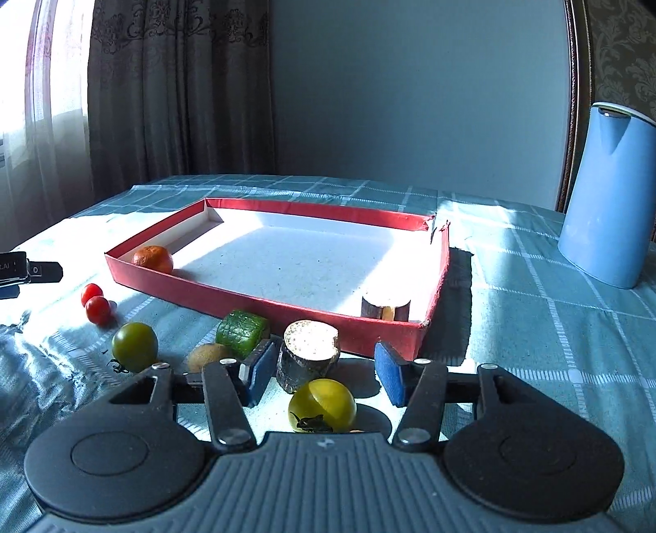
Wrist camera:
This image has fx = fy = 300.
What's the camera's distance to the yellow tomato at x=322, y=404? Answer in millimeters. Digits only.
135
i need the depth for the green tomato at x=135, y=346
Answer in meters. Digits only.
0.170
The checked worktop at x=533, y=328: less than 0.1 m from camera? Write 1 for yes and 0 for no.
0
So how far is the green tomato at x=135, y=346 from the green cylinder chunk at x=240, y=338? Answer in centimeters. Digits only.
7.4
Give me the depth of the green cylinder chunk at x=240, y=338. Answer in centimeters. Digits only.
18.3
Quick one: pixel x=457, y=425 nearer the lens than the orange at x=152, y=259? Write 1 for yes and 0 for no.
1
